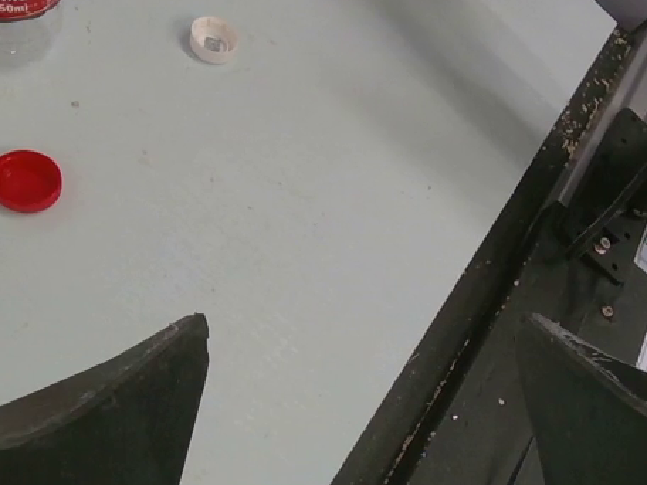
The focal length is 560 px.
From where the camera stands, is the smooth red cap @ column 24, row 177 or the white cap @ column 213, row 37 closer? Going with the smooth red cap.
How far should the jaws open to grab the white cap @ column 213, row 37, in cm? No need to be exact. Best guess: 3 cm.
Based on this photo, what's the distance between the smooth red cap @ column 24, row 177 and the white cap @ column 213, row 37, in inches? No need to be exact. It comes to 6 in.
